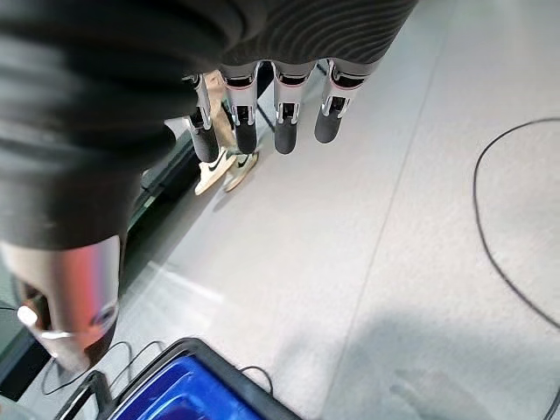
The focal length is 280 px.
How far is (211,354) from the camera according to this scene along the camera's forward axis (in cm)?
22.4

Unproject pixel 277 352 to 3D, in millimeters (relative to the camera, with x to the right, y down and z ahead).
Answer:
(24, 264, 564)

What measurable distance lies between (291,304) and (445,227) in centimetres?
34.0

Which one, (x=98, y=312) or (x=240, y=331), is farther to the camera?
(x=240, y=331)

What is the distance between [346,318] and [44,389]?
1.421 meters

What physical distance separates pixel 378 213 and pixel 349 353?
1.001 ft

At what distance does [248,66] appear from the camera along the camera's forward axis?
108mm

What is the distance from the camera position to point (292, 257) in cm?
70.8

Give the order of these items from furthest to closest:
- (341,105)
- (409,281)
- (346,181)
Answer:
(346,181), (409,281), (341,105)

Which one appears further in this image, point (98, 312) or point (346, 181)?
point (346, 181)

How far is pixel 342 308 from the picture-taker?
20.88 inches

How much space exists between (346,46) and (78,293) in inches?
3.73

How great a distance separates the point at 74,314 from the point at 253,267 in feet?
2.418

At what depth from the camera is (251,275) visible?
2.543 feet

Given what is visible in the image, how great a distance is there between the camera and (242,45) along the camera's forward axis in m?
0.074

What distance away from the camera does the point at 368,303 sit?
0.505 meters

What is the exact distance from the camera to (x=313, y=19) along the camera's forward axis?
0.069 m

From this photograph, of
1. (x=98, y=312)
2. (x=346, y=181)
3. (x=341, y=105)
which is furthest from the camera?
(x=346, y=181)

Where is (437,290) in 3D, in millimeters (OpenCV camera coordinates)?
(278, 110, 450)

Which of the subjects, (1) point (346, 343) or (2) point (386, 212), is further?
(2) point (386, 212)

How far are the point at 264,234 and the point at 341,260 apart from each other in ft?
1.004

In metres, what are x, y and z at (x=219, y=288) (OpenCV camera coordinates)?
(-0.142, 0.198, 0.835)

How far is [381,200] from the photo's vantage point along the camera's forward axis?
2.079 feet
